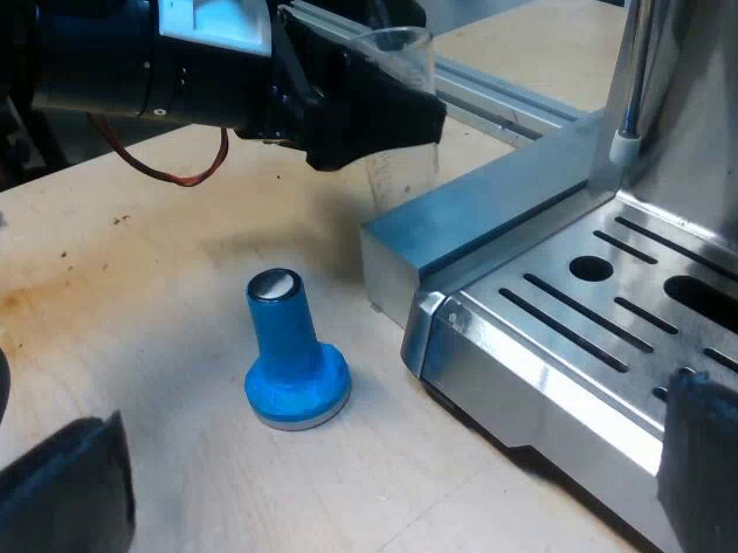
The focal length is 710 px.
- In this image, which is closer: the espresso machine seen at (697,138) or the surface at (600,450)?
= surface at (600,450)
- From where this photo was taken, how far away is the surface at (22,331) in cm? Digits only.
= 40.8
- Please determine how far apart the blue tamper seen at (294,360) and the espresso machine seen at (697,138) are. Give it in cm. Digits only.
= 20.5
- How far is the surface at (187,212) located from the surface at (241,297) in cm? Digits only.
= 10.8
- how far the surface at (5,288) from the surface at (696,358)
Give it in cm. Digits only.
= 38.5
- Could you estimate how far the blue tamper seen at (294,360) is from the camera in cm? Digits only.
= 32.3
